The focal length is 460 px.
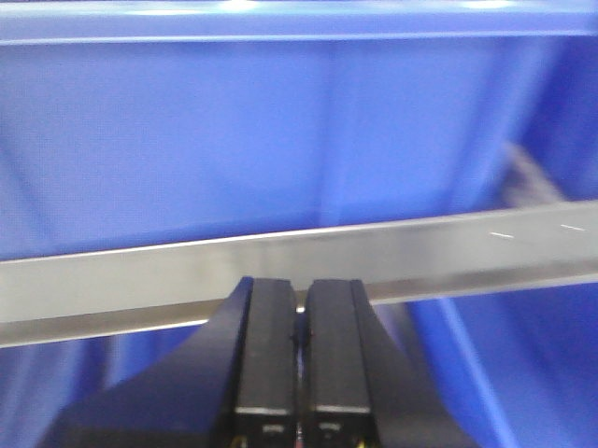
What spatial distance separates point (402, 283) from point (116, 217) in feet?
0.67

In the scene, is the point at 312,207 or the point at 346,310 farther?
the point at 312,207

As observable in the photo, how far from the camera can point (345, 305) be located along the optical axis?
3.98 inches

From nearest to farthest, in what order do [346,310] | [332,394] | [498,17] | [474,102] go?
[332,394] → [346,310] → [498,17] → [474,102]

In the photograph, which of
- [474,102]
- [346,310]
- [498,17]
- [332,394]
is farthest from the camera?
[474,102]

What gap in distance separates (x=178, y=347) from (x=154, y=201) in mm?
210

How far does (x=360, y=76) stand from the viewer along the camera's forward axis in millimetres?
246

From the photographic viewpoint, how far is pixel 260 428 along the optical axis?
0.246 ft

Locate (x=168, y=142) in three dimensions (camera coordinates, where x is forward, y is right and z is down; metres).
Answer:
(0.259, -0.067, -0.034)

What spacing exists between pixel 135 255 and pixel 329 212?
0.13m

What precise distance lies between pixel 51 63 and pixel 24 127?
4.2 centimetres

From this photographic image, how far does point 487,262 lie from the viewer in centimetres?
34.9

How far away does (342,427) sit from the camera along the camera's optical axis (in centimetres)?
7.2

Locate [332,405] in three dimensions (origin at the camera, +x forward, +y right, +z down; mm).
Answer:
(73, 7, 32)

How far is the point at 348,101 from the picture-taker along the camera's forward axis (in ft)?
0.84

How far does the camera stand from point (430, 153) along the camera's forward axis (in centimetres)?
29.6

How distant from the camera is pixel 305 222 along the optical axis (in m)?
0.31

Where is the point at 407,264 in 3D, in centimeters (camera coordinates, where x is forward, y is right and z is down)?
(33.4, 8.6, 4.4)

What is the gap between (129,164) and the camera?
26.5cm

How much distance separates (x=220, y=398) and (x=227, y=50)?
0.19 metres

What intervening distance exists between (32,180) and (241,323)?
21.3 cm

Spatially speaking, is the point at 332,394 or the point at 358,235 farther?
the point at 358,235
